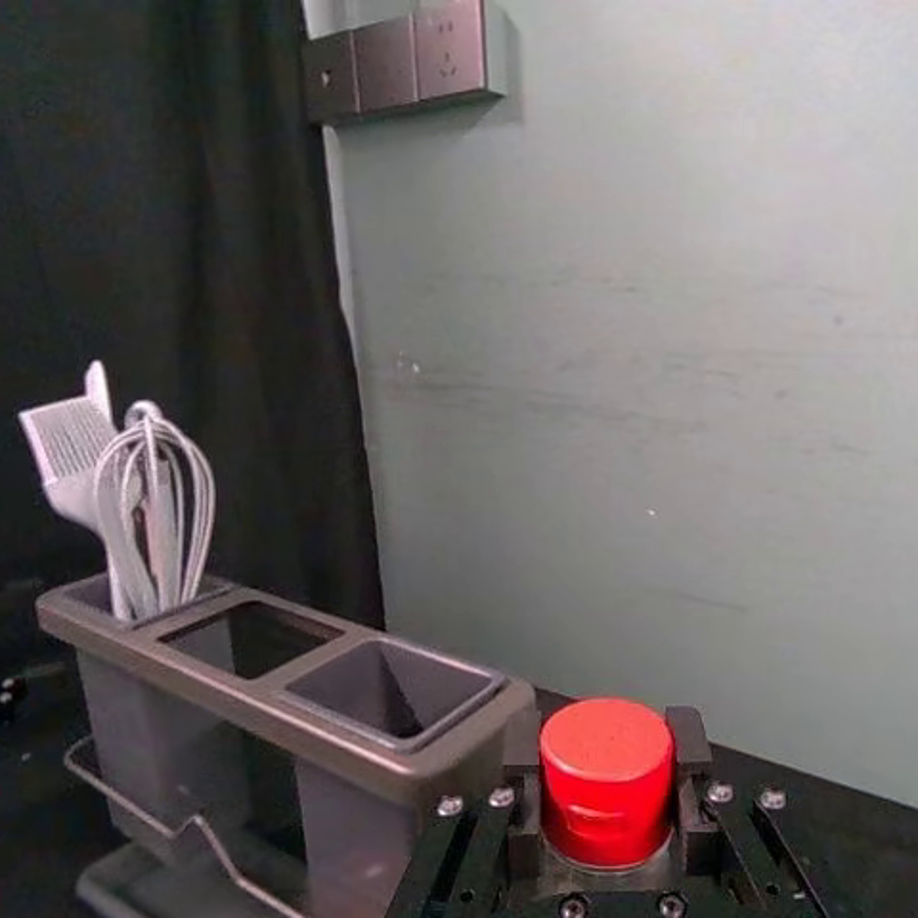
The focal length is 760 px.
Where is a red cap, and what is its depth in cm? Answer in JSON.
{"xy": [609, 781], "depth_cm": 13.7}
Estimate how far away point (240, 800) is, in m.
0.356
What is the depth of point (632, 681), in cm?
88.5
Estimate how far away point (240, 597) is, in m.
0.329
